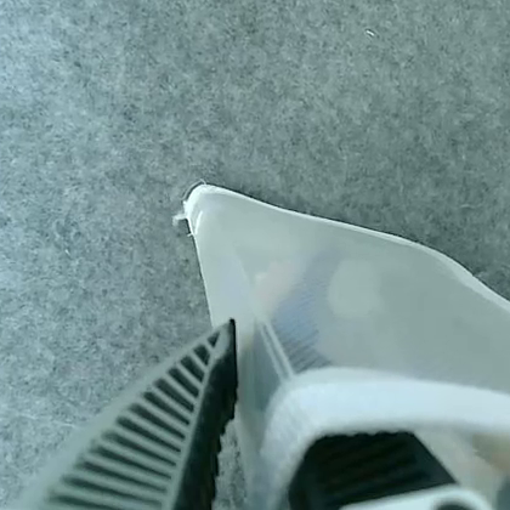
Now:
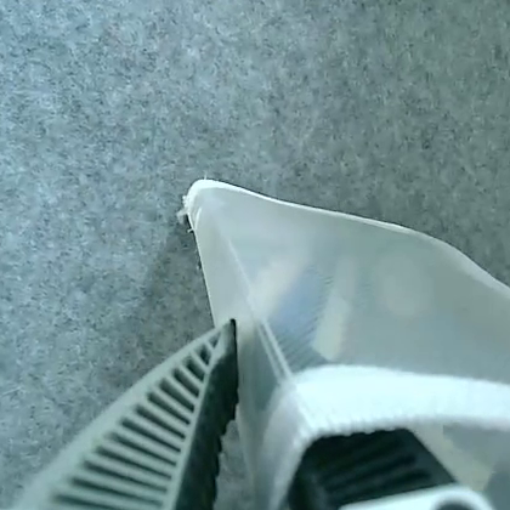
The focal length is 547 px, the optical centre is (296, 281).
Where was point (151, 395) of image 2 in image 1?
on the gripper
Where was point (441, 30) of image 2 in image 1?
out of view
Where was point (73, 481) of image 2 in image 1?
on the gripper
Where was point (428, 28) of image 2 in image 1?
out of view
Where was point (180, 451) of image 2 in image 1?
on the gripper
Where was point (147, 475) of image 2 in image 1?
on the gripper
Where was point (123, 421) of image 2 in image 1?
on the gripper
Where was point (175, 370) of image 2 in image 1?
on the gripper
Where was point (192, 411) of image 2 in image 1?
on the gripper
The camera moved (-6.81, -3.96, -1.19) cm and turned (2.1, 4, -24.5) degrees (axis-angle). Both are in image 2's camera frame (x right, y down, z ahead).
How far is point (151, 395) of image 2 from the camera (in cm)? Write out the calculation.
Same point in image 1: it moves with the camera, so can't triangulate
Depth ≈ 10.5 cm
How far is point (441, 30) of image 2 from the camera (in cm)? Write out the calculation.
Same point in image 1: out of view, so can't triangulate
Depth ≈ 30.4 cm
